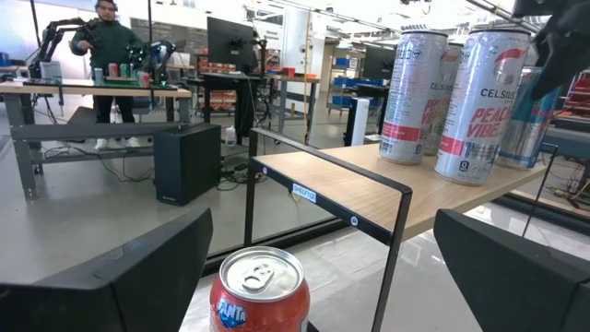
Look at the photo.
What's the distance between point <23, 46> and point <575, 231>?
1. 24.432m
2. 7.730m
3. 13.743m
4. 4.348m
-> 4
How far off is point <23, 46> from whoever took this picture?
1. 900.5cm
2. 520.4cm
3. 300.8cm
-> 3
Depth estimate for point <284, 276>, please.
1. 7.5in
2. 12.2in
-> 1
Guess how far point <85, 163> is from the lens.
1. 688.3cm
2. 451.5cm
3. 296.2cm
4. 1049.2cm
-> 3
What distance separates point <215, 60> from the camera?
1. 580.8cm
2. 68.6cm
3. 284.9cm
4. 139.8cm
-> 3
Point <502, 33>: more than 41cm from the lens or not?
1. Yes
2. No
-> 2
